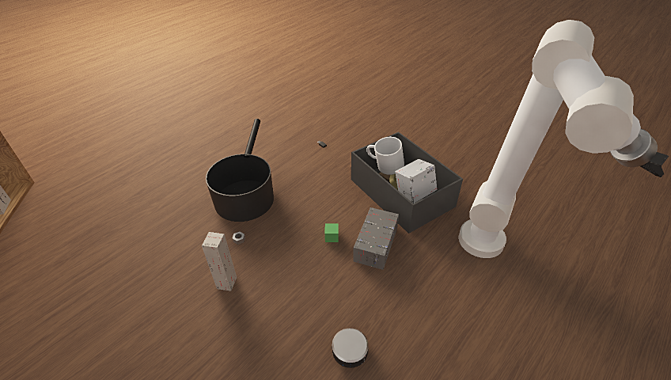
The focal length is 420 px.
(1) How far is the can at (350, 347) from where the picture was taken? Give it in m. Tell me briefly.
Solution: The can at (350, 347) is at a depth of 0.97 meters.
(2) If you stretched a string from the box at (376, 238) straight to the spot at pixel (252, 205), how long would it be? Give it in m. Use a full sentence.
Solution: A string stretched from the box at (376, 238) to the spot at pixel (252, 205) would measure 0.39 meters.
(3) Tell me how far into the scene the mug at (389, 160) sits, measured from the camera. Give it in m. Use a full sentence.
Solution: From the lens, the mug at (389, 160) is about 1.30 meters away.
